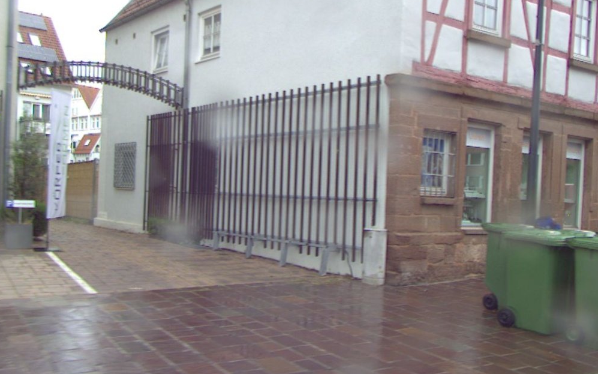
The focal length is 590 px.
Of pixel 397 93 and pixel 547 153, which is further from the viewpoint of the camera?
pixel 547 153

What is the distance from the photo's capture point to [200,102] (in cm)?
1297

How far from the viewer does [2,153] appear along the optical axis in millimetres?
11401

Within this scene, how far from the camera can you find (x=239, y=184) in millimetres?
11790

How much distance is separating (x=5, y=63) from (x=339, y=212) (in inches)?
288

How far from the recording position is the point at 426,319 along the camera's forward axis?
9493 mm

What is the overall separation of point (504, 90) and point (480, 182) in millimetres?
1588

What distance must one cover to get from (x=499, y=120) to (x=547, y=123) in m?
1.48

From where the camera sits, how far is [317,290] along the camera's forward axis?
1015 centimetres

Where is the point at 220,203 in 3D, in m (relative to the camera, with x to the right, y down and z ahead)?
(-1.65, 0.33, 12.18)

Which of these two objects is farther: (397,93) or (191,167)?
(191,167)

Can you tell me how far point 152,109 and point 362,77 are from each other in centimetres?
705

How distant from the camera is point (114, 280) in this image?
8034 mm

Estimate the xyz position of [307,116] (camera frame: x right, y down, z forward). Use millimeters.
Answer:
(133, -1190, 10489)

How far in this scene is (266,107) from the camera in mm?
11294

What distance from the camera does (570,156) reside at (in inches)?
500

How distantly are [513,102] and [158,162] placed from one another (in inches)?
315

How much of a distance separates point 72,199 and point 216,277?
12478 mm

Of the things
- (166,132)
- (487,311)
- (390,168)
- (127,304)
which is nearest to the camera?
(487,311)

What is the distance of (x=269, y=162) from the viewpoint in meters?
11.3

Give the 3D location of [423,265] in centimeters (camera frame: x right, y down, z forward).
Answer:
(195, 119, 956)

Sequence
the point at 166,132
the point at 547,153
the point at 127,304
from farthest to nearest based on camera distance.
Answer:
the point at 127,304 → the point at 166,132 → the point at 547,153

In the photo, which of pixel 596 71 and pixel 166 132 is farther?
pixel 166 132
